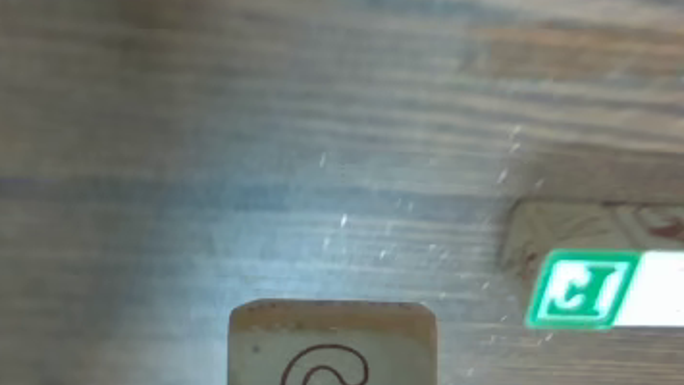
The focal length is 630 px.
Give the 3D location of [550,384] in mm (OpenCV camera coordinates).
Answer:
(85, 79, 256)

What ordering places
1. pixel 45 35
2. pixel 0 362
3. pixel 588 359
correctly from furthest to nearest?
pixel 588 359 → pixel 0 362 → pixel 45 35

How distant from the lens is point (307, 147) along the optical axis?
19.7 cm

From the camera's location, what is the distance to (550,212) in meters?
0.21

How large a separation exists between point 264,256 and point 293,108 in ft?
0.18

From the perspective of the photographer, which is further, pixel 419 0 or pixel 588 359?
pixel 588 359

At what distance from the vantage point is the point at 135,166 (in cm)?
19.4

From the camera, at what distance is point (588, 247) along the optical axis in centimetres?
19.0

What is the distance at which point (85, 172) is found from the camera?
0.635 ft

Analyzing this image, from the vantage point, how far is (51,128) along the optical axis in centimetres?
18.6

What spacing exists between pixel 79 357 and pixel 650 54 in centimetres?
21.9

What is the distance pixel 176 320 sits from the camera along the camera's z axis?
0.734 feet

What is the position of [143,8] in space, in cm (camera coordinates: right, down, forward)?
(-5.4, -5.0, 17.3)

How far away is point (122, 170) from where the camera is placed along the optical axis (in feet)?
0.64

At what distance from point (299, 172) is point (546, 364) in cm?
13.1

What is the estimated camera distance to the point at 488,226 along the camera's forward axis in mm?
216

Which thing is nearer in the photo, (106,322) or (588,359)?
(106,322)

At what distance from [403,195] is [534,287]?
0.05 meters

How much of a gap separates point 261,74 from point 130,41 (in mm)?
37

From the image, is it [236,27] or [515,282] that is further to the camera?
[515,282]

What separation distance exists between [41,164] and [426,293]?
13.7 cm

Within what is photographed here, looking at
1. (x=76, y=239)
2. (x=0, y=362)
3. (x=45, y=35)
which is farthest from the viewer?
(x=0, y=362)

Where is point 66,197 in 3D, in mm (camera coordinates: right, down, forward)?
(-88, 2, 197)
